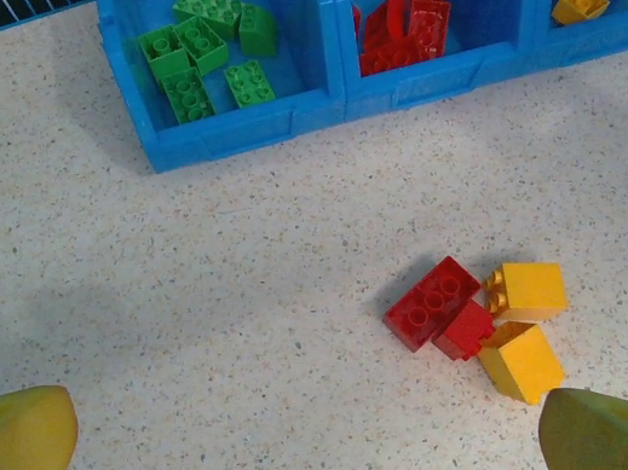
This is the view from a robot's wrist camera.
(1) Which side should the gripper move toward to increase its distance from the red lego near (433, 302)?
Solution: left
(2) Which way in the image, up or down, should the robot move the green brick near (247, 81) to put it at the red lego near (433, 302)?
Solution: down
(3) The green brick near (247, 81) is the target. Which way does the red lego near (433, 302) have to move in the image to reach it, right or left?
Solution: left
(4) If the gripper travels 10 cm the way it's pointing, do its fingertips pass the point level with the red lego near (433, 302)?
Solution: no
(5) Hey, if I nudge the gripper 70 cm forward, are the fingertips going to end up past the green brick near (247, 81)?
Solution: yes
